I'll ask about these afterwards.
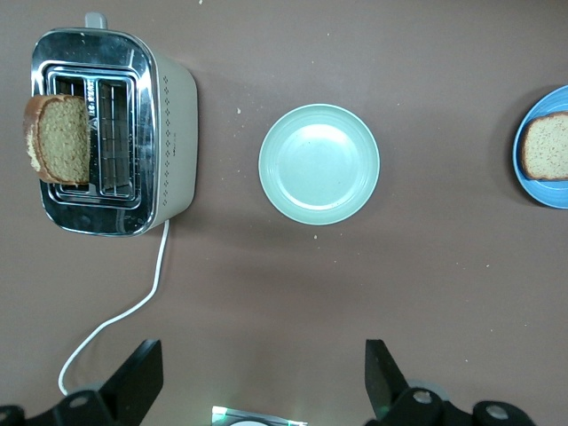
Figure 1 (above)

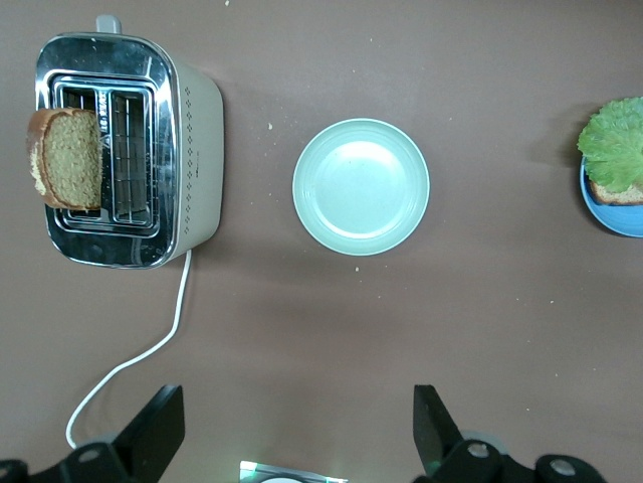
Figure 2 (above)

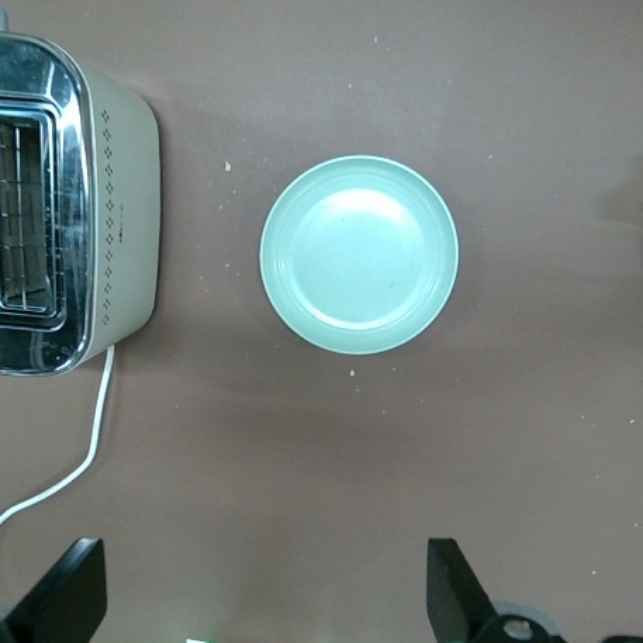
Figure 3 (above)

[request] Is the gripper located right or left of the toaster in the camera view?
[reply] right
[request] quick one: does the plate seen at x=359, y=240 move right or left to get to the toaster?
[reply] left
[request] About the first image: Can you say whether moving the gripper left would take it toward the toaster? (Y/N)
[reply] Y
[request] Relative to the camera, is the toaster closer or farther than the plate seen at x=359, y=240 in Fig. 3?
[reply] closer
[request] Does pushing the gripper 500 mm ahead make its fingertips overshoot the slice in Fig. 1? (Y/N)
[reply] Y
